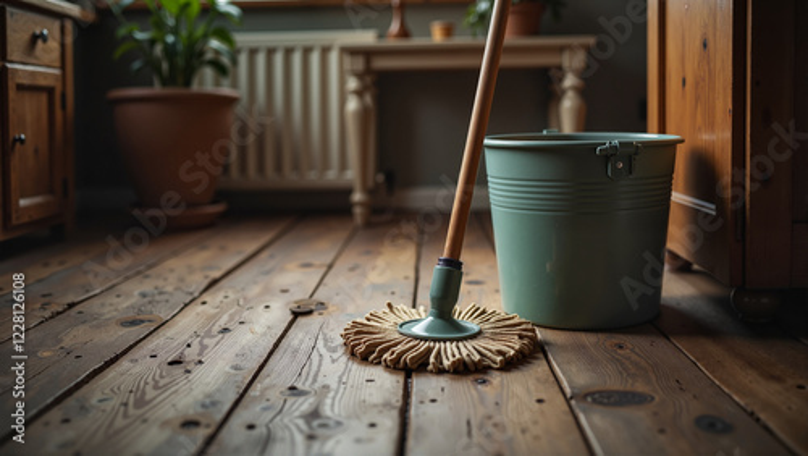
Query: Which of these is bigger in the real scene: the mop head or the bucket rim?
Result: the bucket rim
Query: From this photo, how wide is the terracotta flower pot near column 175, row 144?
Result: 1.1ft
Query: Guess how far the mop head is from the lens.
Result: 6.0ft
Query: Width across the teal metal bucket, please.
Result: 1.0ft
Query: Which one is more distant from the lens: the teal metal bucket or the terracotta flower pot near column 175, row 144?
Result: the terracotta flower pot
